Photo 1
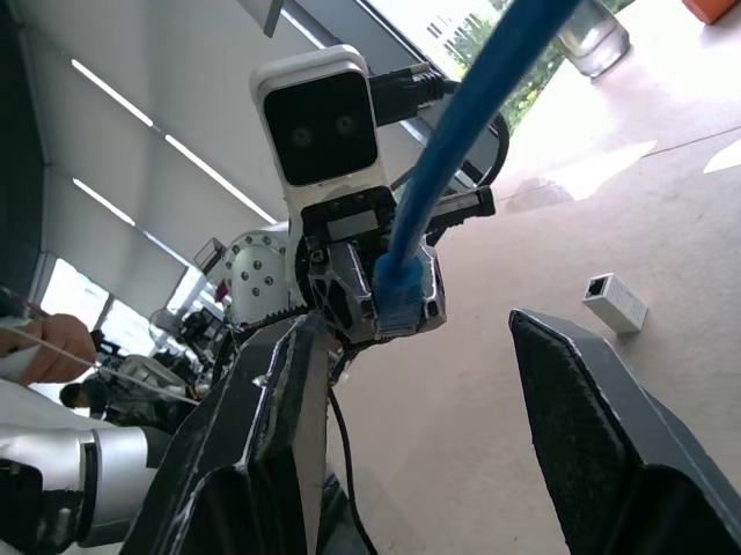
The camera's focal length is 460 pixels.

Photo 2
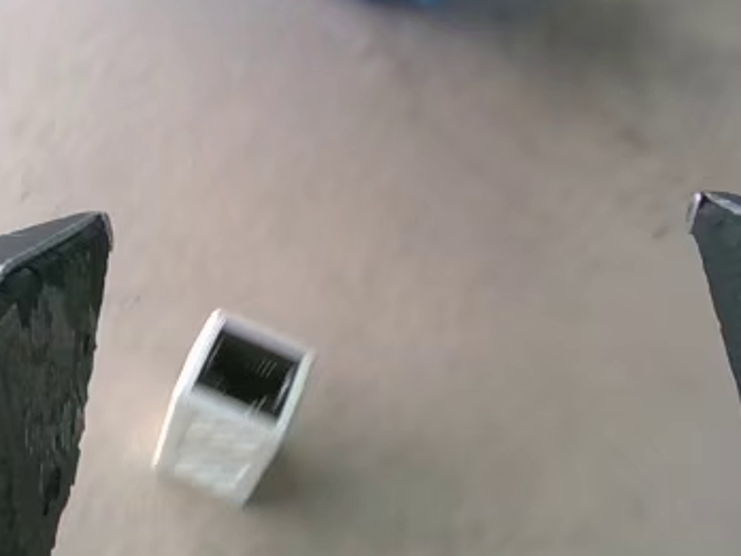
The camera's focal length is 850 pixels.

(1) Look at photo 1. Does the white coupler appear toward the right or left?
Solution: Right.
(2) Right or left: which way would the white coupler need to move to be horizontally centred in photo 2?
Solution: Right.
